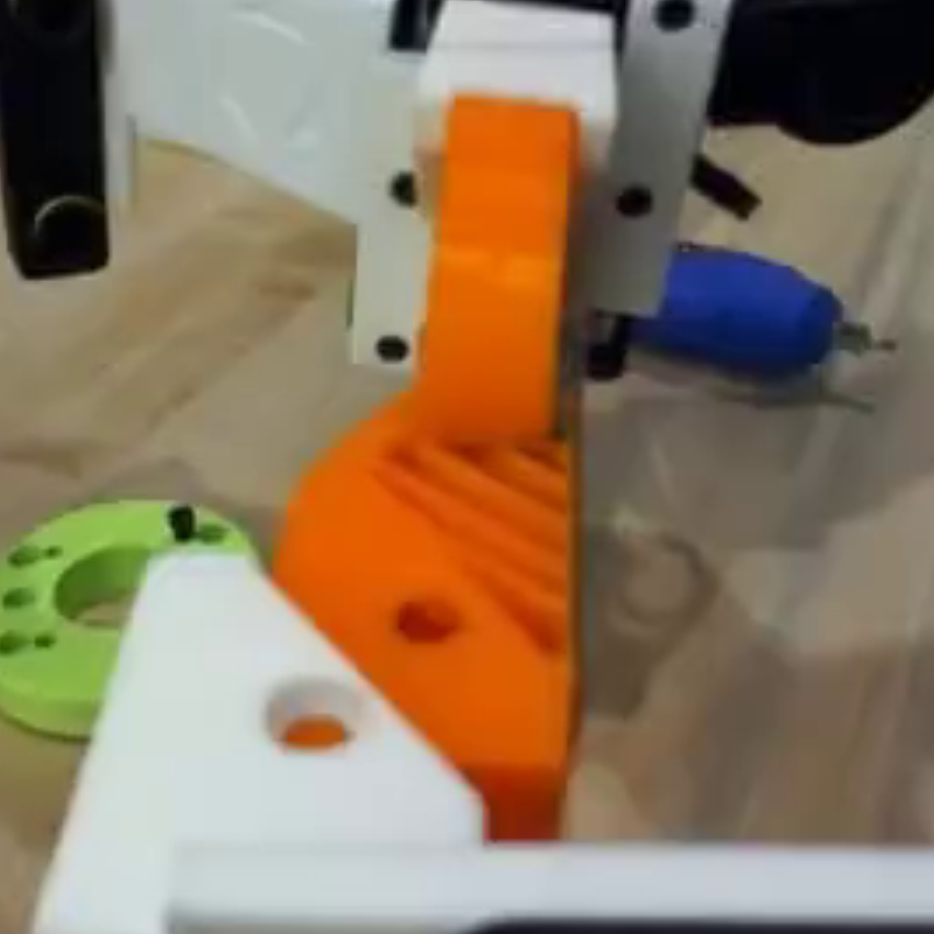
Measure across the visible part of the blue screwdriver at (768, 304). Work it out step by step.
Actual size: about 4.6 cm
Edge pixels: (749, 376), (779, 265)
Apparent size = sqrt((779 - 749)^2 + (376 - 265)^2) = 115 px
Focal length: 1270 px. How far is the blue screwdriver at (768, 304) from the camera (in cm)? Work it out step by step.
Distance = focal length * actual size / apparent size = 1270 * 4.6 / 115 = 50.8 cm
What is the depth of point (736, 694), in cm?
38.0
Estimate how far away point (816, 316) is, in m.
0.495
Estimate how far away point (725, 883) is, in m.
0.105
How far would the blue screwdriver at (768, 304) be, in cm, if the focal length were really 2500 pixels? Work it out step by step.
Distance = focal length * actual size / apparent size = 2500 * 4.6 / 115 = 100.0 cm
